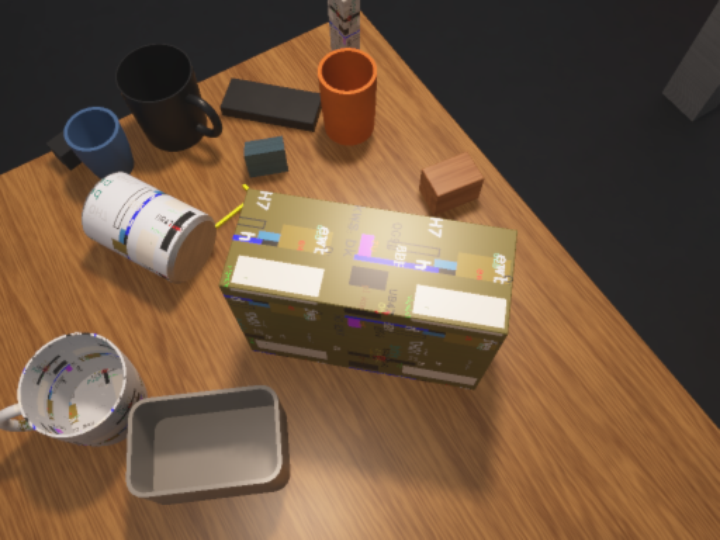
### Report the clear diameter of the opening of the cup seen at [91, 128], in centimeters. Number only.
4.8

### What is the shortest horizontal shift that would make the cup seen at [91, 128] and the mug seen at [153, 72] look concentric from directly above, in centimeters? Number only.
8.2

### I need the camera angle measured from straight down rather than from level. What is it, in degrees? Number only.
25

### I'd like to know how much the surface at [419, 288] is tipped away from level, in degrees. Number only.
0

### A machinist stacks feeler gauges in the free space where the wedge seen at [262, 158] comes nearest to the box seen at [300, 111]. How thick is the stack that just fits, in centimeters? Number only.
1.2

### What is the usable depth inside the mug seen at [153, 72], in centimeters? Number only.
8.3

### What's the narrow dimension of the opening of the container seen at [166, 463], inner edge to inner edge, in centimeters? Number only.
7.2

